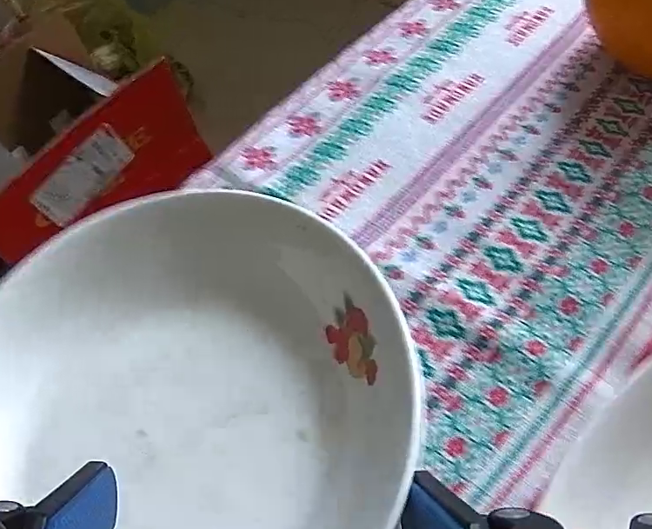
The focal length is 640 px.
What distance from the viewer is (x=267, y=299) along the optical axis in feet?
0.74

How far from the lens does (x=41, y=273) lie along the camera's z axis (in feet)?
0.76

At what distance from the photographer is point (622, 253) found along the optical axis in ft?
0.75

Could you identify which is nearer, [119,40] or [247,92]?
[119,40]

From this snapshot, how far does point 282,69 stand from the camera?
49.59 inches

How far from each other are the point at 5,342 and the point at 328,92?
18.7cm

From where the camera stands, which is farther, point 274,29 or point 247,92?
point 274,29

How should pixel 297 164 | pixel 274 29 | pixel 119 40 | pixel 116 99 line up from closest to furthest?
1. pixel 297 164
2. pixel 116 99
3. pixel 119 40
4. pixel 274 29

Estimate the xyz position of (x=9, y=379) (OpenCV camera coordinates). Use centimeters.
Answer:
(-12.1, 4.3, 22.5)

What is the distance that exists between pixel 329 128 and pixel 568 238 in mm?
119

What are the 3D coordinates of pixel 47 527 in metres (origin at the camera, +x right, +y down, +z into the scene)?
(-0.044, 0.042, 0.091)

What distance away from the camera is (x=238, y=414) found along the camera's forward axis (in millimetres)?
211

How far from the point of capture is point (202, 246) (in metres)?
0.23

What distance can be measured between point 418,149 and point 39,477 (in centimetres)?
20.2

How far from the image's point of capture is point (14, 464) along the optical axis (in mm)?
211

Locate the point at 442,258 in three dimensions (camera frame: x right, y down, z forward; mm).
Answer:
(44, -3, 241)

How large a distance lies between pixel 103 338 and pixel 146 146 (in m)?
0.59

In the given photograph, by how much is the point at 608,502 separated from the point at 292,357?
11.2 centimetres

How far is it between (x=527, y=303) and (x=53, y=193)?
0.64 meters

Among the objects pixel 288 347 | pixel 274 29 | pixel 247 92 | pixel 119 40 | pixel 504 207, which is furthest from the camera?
pixel 274 29

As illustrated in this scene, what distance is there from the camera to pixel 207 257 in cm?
23.3

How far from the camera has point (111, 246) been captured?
23.5 centimetres

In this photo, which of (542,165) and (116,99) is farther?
(116,99)
